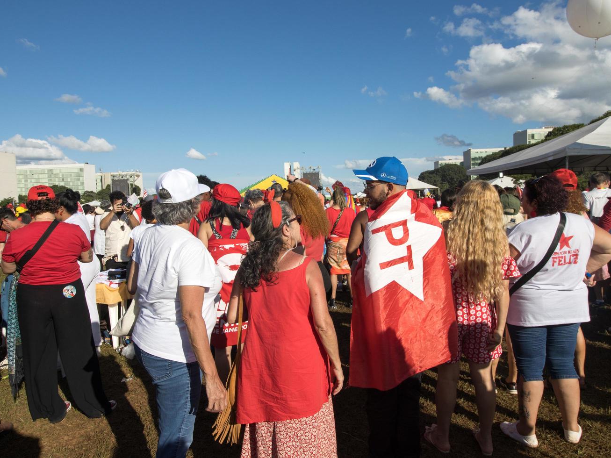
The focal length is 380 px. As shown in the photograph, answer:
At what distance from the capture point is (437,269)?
2.43 meters

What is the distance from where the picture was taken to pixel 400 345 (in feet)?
7.81

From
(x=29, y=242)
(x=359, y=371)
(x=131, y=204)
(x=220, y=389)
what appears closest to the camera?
(x=220, y=389)

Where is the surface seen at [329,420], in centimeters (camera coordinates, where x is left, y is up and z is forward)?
(-14, -112, 222)

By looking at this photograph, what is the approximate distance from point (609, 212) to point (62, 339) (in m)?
5.99

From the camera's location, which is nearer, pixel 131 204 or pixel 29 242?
pixel 29 242

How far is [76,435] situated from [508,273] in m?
3.81

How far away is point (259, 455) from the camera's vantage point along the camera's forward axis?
7.07ft

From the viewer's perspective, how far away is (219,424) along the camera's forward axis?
7.21 feet

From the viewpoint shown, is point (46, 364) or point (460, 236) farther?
point (46, 364)

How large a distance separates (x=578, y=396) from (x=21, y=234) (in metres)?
4.48

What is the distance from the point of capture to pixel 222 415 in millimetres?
2222

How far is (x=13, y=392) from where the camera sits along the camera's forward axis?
360 centimetres

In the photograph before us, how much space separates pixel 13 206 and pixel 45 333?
10719 mm

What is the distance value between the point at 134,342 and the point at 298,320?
0.98m

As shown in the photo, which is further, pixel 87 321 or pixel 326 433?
pixel 87 321

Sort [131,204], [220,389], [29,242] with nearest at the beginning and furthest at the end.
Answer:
1. [220,389]
2. [29,242]
3. [131,204]

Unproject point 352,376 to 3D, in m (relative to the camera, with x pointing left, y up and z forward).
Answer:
(-0.31, -0.98, 2.51)

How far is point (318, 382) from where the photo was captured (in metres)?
2.11

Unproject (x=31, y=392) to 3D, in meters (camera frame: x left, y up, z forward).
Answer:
(2.41, -1.44, 3.29)

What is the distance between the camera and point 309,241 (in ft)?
15.0

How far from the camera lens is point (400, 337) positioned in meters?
2.38

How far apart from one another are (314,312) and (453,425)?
2.10 metres
